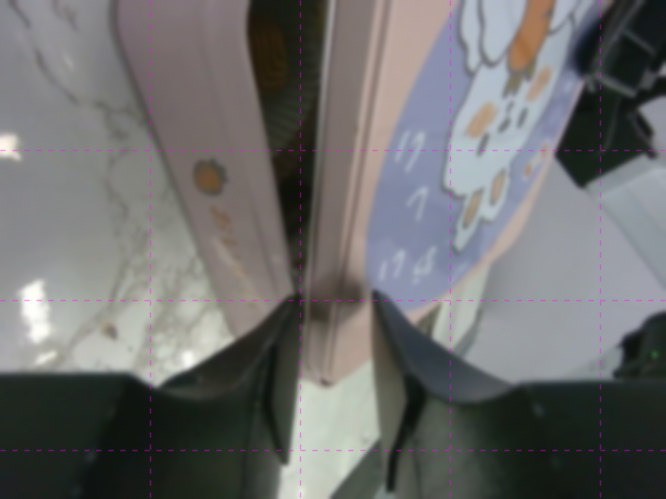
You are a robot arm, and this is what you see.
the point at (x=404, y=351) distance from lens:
9.0 cm
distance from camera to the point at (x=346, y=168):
11.9 cm
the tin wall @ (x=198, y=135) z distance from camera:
12.8 cm
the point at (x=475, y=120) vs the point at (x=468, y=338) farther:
the point at (x=468, y=338)
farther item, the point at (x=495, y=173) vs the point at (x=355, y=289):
the point at (x=495, y=173)
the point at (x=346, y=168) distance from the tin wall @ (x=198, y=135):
4.9 cm
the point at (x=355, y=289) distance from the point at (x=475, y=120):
8.0 cm
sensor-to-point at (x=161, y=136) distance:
14.2 cm
